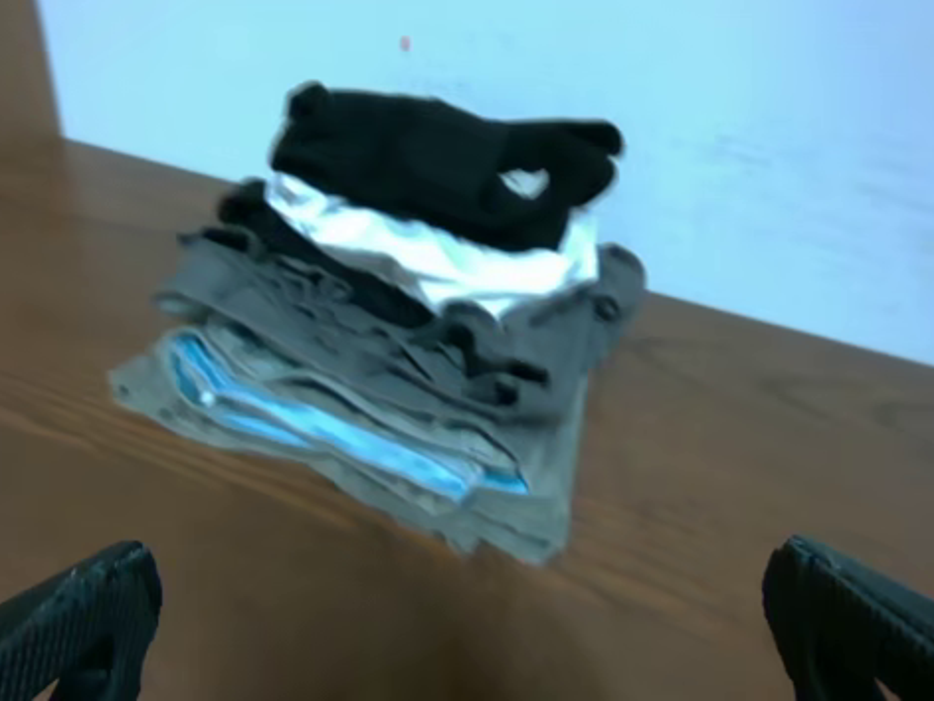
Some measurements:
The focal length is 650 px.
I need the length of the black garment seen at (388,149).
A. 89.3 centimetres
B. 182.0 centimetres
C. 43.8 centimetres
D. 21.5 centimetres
D. 21.5 centimetres

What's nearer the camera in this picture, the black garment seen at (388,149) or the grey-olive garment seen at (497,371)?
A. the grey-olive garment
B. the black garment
A. the grey-olive garment

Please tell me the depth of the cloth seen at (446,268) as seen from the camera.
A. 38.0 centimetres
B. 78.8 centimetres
A. 38.0 centimetres

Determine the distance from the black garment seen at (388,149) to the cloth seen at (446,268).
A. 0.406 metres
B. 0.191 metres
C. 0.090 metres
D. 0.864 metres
C. 0.090 metres

